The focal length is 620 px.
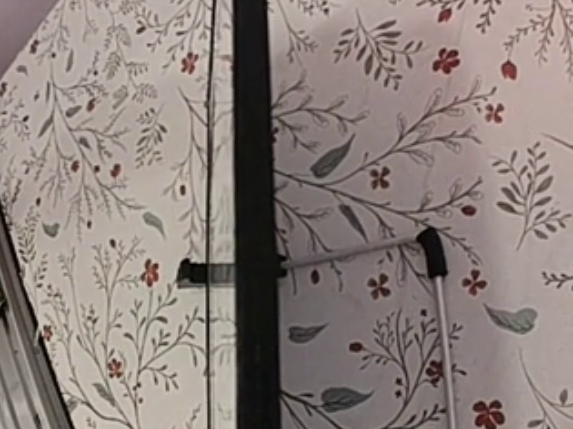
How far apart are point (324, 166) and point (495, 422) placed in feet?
0.591

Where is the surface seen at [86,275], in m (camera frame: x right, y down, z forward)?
(-0.159, 0.049, 0.477)

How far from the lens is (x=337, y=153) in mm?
374

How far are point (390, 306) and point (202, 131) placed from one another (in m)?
0.192

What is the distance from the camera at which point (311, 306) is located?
0.360m

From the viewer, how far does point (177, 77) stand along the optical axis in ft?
1.535

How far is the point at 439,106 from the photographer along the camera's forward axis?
34.4 centimetres

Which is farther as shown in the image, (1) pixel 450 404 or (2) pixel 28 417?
(2) pixel 28 417

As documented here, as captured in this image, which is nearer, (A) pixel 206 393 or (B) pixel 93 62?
(A) pixel 206 393

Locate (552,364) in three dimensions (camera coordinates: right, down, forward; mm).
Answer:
(130, 72, 279)

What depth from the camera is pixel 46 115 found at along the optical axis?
0.563 m

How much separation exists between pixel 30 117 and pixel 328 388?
16.41 inches

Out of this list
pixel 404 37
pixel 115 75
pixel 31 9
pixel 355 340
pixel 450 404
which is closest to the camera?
pixel 450 404

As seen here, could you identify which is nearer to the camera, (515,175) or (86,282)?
(515,175)

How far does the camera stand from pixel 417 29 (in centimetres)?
36.1

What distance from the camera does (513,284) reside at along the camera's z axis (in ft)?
0.981

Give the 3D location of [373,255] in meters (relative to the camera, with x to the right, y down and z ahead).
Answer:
(0.049, 0.023, 0.346)

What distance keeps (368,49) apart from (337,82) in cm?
2.9

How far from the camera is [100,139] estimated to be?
50.5 cm

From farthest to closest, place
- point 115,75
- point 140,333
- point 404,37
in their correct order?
1. point 115,75
2. point 140,333
3. point 404,37

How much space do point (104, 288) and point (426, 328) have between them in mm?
258

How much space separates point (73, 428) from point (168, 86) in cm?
28.0

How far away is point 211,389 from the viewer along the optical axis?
1.249ft
